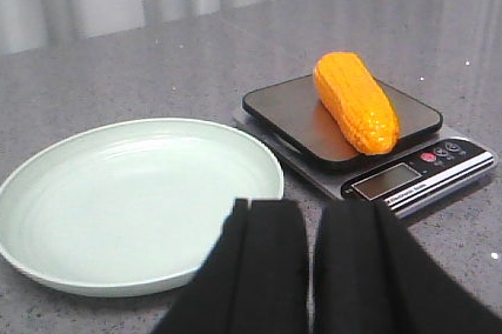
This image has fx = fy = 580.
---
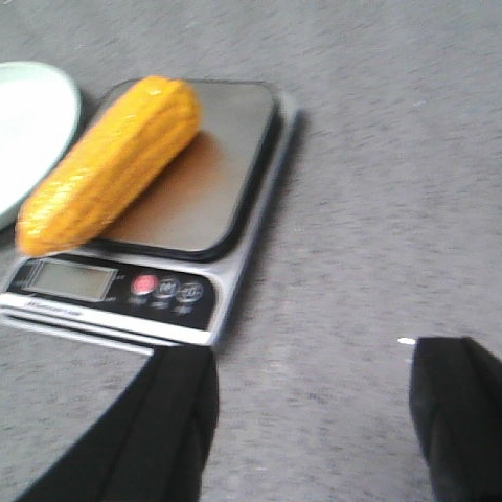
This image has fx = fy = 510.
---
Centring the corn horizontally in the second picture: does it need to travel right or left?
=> right
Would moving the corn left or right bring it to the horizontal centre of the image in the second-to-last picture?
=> left
